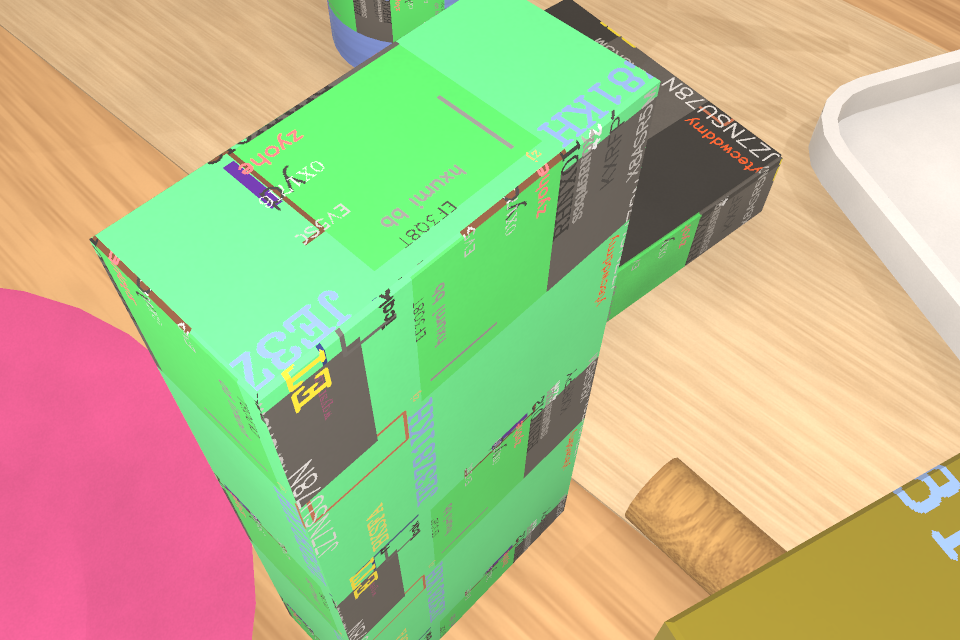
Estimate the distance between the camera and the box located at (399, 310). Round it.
Maybe 13 cm.
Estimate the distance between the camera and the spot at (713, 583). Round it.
Maybe 27 cm.
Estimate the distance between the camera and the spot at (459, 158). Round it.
Maybe 14 cm.
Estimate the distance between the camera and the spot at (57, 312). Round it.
Maybe 32 cm.
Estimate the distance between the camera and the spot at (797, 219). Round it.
Maybe 37 cm.
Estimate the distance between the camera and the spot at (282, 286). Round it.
Maybe 13 cm.
